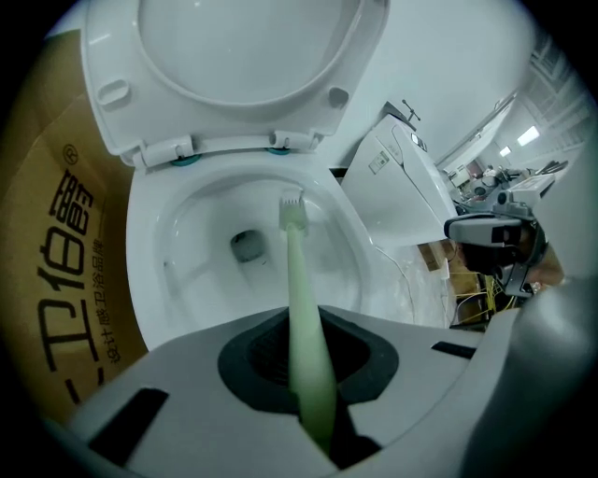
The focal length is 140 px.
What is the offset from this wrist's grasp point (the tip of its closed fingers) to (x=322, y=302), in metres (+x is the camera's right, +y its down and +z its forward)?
(0.036, 0.070, 0.148)

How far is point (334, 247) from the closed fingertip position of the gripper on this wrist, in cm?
18.3

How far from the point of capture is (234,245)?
37.2cm

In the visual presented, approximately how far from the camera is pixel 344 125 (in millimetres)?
531

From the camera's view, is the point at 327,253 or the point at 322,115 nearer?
the point at 322,115

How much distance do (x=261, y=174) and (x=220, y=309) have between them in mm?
251

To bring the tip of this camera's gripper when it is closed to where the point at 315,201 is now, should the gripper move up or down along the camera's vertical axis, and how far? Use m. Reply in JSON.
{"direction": "up", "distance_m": 0.131}

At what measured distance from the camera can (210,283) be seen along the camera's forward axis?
0.741 ft

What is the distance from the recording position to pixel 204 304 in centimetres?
18.7

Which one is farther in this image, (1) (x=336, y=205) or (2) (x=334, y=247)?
(2) (x=334, y=247)

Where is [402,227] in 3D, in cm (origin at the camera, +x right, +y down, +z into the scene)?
(48.9, -5.4, 59.1)

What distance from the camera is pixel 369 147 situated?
1.864 ft

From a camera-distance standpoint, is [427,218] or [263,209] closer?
[263,209]

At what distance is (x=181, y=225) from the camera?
18.6 centimetres

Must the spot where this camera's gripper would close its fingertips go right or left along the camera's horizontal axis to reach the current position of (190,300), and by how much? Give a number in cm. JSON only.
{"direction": "left", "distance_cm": 17.0}

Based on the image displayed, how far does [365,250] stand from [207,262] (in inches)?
11.43

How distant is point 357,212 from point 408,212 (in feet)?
0.934

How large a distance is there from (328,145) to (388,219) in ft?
1.564

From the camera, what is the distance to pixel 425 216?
470mm

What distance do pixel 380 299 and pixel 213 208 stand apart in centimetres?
33.9

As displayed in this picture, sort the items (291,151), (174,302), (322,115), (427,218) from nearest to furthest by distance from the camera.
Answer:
1. (174,302)
2. (322,115)
3. (291,151)
4. (427,218)

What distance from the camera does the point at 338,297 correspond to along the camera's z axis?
9.86 inches

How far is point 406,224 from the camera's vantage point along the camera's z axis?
1.846 feet

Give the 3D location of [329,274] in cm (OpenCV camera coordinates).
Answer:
(5.9, 7.4, 27.8)

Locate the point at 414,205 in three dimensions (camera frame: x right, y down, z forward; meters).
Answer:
(0.476, -0.137, 0.488)

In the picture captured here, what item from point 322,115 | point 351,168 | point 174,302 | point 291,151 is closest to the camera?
point 174,302

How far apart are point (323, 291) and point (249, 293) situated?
0.161m
